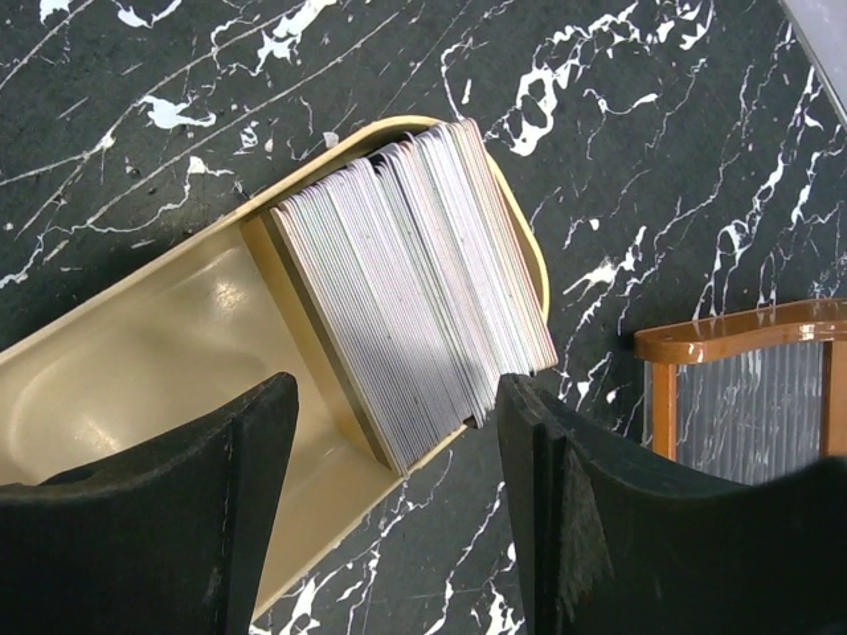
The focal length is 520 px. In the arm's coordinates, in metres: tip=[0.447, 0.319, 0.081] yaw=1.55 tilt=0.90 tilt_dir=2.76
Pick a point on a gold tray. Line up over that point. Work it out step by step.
Gold tray: at (192, 330)
Going straight down, the gripper lands at: (392, 379)
Offset right in the image ≈ -0.051 m
Offset up in the image ≈ 0.012 m
Image right, in the arm's axes = (cos(yaw), sin(yaw)) = (cos(1.55), sin(1.55)) = (0.021, 1.000)
Image up, in the arm's axes = (-sin(yaw), cos(yaw)) = (-1.000, 0.021)
Move = offset right · image right + offset up · image up = -0.051 · (0.021, 1.000) + 0.012 · (-1.000, 0.021) = (-0.013, -0.051) m
New position = tip + move = (0.447, 0.319) + (-0.013, -0.051) = (0.434, 0.268) m
Length of the move = √((-0.013)² + (-0.051)²) = 0.053 m
Lined up before moving (within 0.02 m)? 0.053 ≥ 0.02, so no
